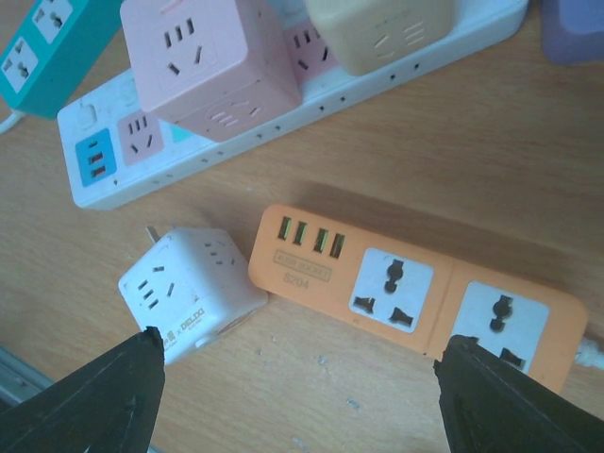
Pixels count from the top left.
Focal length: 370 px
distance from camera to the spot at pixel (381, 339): 21 cm
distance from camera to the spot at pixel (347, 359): 22 cm
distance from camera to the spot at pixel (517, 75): 19 cm
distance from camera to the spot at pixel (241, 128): 21 cm
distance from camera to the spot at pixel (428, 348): 17 cm
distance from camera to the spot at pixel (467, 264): 17 cm
